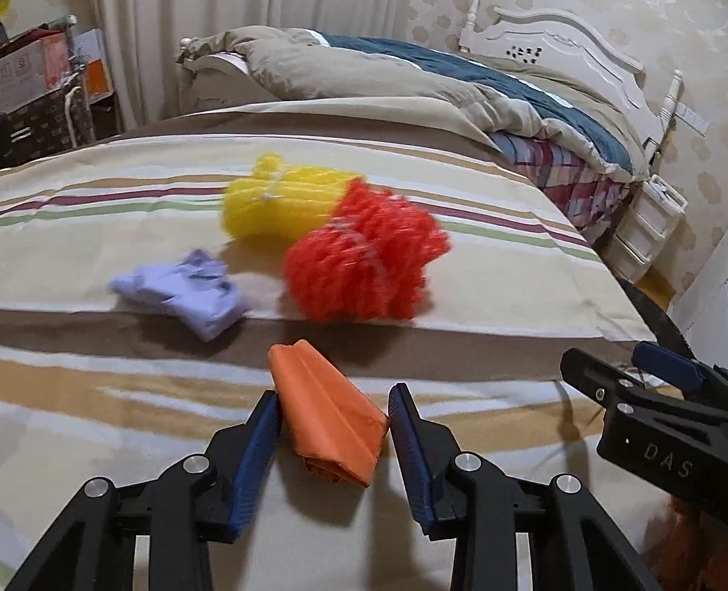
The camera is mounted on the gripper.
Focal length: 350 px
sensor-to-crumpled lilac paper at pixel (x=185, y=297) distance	5.3 inches
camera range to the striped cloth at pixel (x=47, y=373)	4.3 inches
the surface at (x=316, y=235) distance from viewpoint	5.6 inches
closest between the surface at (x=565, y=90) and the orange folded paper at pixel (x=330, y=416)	The orange folded paper at pixel (x=330, y=416)
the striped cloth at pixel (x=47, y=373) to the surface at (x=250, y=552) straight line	4.9 inches
